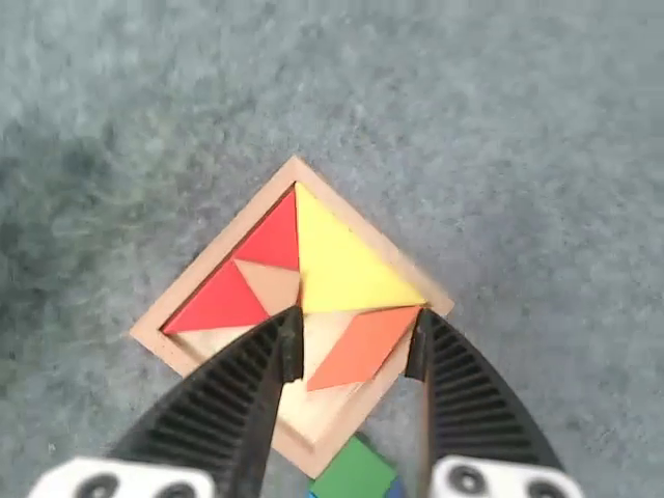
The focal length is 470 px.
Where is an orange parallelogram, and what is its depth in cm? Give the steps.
Location: (362, 347)
Opposite edges: (343, 333), (383, 362)
Apparent size = sqrt((383 - 343)^2 + (362 - 333)^2) = 49 px
Actual size: about 2.7 cm
Distance from the camera = focal length * actual size / apparent size = 470 * 2.7 / 49 = 25.9 cm
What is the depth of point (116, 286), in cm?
24.1
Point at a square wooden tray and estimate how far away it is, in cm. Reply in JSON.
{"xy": [166, 333], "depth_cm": 24.3}
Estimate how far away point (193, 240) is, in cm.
24.8
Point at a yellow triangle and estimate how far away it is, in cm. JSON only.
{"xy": [338, 265], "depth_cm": 26.1}
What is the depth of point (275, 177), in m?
0.250
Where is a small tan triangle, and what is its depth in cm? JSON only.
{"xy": [272, 282], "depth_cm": 25.2}
